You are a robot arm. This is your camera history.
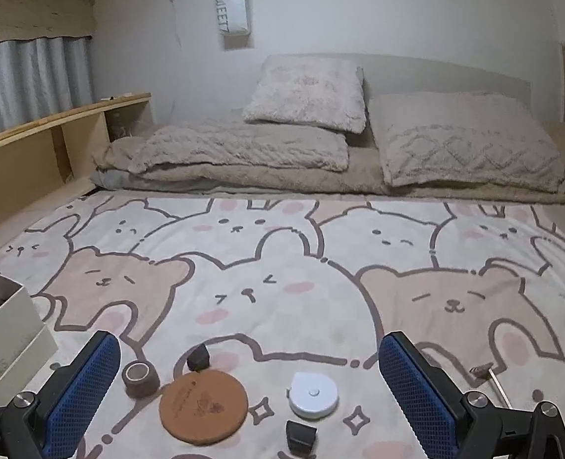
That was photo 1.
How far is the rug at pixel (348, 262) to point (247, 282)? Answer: As the crow flies, the rug at pixel (348, 262) to point (247, 282) is 0.176 m.
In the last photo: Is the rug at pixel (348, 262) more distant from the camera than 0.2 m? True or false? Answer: true
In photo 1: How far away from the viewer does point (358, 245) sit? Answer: The z-distance from the camera to point (358, 245) is 0.569 m.
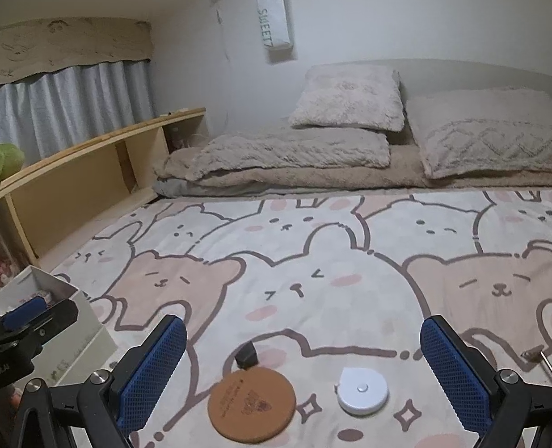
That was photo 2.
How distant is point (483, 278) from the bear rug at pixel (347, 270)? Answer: Measured point to point, the bear rug at pixel (347, 270) and point (483, 278) are 0.222 m apart.
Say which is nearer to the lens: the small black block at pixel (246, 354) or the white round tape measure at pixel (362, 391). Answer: Comparing the small black block at pixel (246, 354) and the white round tape measure at pixel (362, 391), the smaller distance from the camera belongs to the white round tape measure.
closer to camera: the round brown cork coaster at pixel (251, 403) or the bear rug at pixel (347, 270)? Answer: In the comparison between the round brown cork coaster at pixel (251, 403) and the bear rug at pixel (347, 270), the closer to the camera is the round brown cork coaster.
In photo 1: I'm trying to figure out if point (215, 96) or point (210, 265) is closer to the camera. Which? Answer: Checking point (215, 96) against point (210, 265), the one with less depth is point (210, 265).
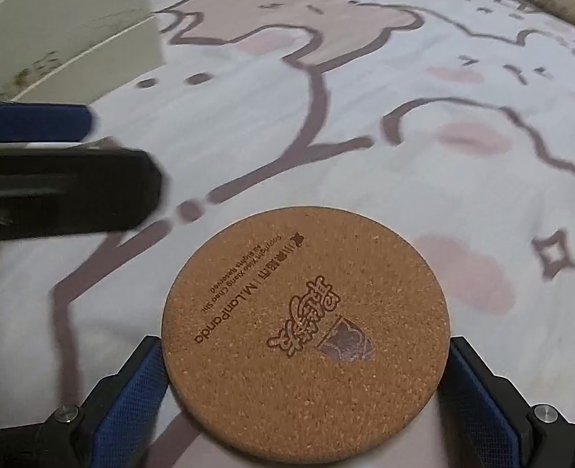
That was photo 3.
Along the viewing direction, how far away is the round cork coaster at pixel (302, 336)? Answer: The photo places the round cork coaster at pixel (302, 336) at a depth of 0.101 m.
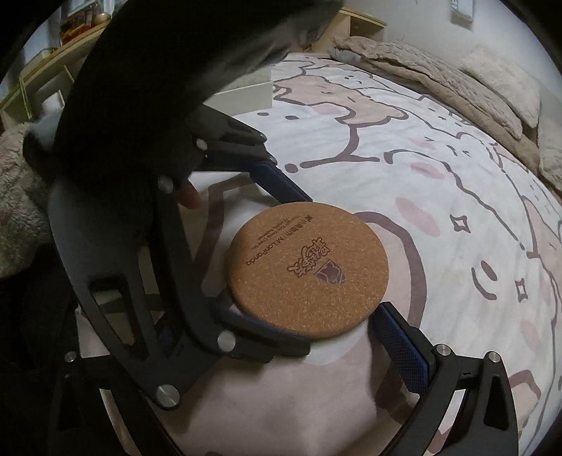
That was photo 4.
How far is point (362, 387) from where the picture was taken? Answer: The camera sees point (362, 387) at a depth of 0.084 m.
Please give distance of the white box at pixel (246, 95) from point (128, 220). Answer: The distance separating the white box at pixel (246, 95) and point (128, 220) is roughly 0.293 m.
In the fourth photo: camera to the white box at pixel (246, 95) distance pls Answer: The camera sees the white box at pixel (246, 95) at a depth of 0.263 m.
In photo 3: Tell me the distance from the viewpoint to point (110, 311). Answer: Point (110, 311) has a depth from the camera of 0.125 m.
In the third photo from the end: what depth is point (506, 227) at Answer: Relative to the camera, point (506, 227) sits at a depth of 0.414 m.
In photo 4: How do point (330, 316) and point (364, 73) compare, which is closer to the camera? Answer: In the depth comparison of point (330, 316) and point (364, 73), the closer one is point (330, 316).
